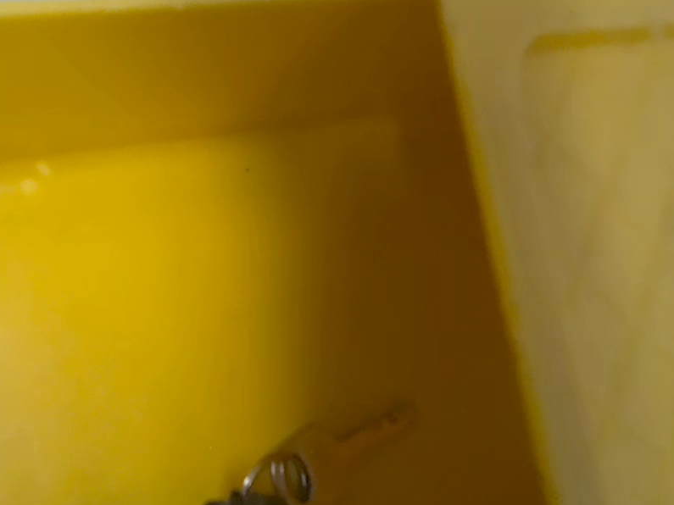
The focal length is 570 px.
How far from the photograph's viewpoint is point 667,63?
0.264 feet

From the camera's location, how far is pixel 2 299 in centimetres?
9.6

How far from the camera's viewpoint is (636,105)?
0.076 metres

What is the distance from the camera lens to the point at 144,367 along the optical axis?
0.109 m

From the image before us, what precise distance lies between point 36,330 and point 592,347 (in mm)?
88

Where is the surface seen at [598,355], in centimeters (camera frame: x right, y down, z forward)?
(2.6, 1.0, 6.7)

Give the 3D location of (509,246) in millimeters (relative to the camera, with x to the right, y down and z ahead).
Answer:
(16, -1, 61)

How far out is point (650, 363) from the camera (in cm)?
7.2

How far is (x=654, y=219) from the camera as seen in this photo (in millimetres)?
75

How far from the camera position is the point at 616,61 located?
0.075 m

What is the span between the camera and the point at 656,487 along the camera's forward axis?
0.070 metres

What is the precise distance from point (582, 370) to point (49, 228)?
3.44 inches

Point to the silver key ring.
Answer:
(281, 476)
